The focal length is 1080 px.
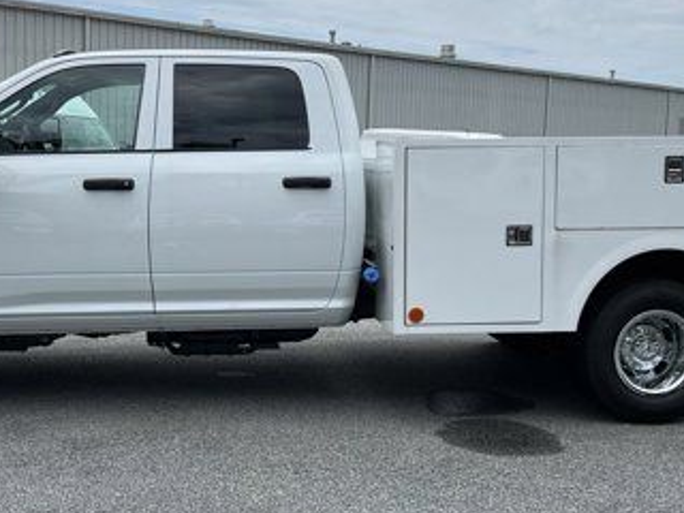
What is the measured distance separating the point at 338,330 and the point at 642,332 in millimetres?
3590

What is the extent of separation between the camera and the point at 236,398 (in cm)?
677

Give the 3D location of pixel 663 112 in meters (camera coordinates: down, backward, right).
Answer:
(-6.10, -46.29, 13.58)

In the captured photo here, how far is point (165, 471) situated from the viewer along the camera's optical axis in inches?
207

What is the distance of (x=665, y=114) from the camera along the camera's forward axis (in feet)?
152

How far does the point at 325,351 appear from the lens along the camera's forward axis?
8469 mm

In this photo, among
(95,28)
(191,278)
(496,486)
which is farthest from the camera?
(95,28)

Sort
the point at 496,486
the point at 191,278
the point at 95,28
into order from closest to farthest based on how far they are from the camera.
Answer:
the point at 496,486 → the point at 191,278 → the point at 95,28

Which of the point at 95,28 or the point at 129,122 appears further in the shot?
the point at 95,28

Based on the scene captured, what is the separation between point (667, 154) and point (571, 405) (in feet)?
5.60

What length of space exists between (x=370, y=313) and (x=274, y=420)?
0.86m

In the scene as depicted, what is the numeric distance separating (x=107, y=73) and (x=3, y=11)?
62.7 ft

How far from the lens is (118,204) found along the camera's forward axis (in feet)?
19.6

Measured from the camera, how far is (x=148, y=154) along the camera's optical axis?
6056 mm

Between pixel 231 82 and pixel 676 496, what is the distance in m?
3.30

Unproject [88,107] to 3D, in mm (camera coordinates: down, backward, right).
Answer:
(-860, -6181, -1467)

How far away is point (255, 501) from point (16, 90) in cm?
277

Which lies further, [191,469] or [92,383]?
[92,383]

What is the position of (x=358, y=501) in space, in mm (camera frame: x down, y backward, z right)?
(1112, -4899, 71)

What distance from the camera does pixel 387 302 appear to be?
621cm

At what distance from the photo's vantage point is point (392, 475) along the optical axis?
529cm

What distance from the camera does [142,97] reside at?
6153 mm

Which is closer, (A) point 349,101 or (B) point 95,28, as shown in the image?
(A) point 349,101
